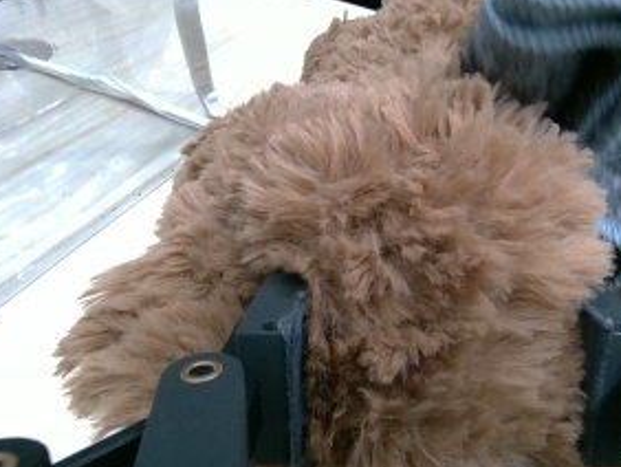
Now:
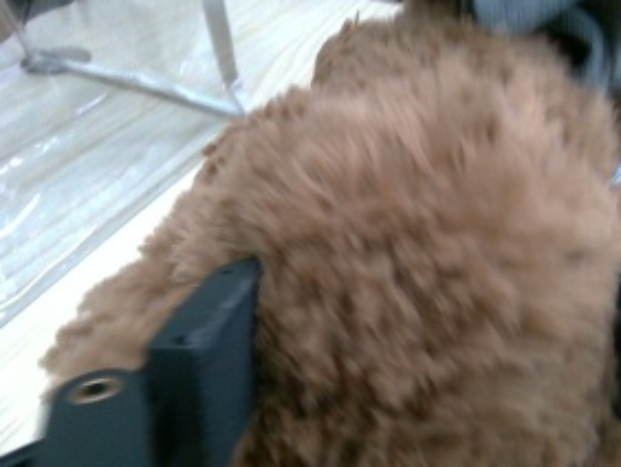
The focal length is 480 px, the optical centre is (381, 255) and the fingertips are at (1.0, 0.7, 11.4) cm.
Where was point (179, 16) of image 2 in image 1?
[147, 19]
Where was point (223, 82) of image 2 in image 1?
[196, 95]
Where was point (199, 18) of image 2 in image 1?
[169, 23]
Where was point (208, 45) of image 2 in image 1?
[179, 53]
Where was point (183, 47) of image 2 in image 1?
[152, 53]
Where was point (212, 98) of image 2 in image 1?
[184, 110]
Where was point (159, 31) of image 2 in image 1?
[125, 33]
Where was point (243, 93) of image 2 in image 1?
[218, 108]
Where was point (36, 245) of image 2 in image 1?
out of view
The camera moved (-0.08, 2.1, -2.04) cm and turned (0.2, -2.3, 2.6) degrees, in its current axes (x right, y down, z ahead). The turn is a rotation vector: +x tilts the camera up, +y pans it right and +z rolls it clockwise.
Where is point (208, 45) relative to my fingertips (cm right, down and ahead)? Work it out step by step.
Same point in image 1: (179, 53)
Lens distortion: small
With the camera's turn undone = (179, 53) rotated by (-0.2, 2.3, -2.6) degrees = (193, 67)
Parallax in y = 67 - 45 = 22 px
Pixels from centre = 67 - 255 = -188 px
Depth = (focal length * move down - pixels from centre * move ahead) / parallax = (480 * 2.1 - (-188) * (-2.04)) / 22 = (1008 - 383.52) / 22 = 624.48 / 22 = 28.4 cm
Right of the camera ≈ -10.4 cm
Down from the camera ≈ -12.6 cm
From the fingertips = (right, down, depth) - fingertips = (-10.4, -12.6, 28.4) - (1.0, 0.7, 11.4) = (-11.4, -13.3, 17.0) cm
Between the fingers? no
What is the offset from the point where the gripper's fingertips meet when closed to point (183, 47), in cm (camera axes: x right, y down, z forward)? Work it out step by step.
Same point in image 1: (152, 53)
Lens distortion: small
With the camera's turn undone = (152, 53) rotated by (-0.2, 2.3, -2.6) degrees = (167, 69)
Parallax in y = 69 - 47 = 22 px
Pixels from centre = 69 - 255 = -186 px
Depth = (focal length * move down - pixels from centre * move ahead) / parallax = (480 * 2.1 - (-186) * (-2.04)) / 22 = (1008 - 379.44) / 22 = 628.56 / 22 = 28.6 cm
Right of the camera ≈ -11.9 cm
Down from the camera ≈ -12.6 cm
From the fingertips = (right, down, depth) - fingertips = (-11.9, -12.6, 28.6) - (1.0, 0.7, 11.4) = (-12.9, -13.3, 17.2) cm
Between the fingers? no
